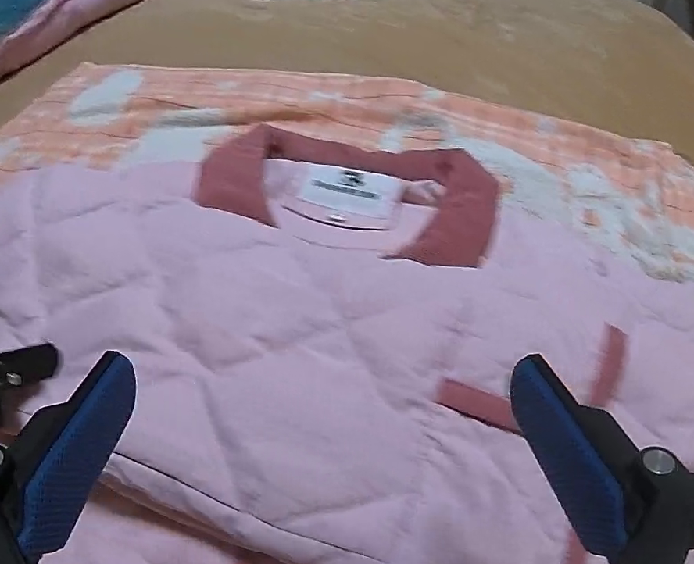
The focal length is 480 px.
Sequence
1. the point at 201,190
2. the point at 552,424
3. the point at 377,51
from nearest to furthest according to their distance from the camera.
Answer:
the point at 552,424
the point at 201,190
the point at 377,51

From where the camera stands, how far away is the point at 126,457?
182mm

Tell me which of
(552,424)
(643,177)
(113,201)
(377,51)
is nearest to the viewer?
(552,424)

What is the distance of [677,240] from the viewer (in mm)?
366

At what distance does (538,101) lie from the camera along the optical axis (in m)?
0.545

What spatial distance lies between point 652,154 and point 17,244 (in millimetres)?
596

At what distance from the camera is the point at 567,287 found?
0.273 m

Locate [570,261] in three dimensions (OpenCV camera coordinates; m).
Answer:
(0.158, -0.011, 0.313)

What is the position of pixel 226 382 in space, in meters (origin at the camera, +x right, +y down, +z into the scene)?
(-0.053, 0.046, 0.207)

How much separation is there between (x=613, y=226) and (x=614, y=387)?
0.748ft

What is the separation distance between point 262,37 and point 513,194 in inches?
19.45

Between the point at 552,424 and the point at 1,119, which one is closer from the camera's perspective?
the point at 552,424

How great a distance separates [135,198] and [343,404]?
0.191 meters

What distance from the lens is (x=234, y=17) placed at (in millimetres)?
748

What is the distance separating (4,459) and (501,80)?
0.656 m

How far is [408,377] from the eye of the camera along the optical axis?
21.5cm

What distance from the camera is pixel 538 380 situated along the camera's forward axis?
0.340ft

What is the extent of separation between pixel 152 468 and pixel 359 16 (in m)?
0.799

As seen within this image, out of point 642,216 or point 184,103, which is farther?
point 184,103

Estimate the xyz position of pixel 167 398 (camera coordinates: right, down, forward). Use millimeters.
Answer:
(-78, 53, 198)

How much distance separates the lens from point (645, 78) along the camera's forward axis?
648mm

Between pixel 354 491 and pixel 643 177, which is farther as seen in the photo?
pixel 643 177

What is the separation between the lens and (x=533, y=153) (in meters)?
0.447
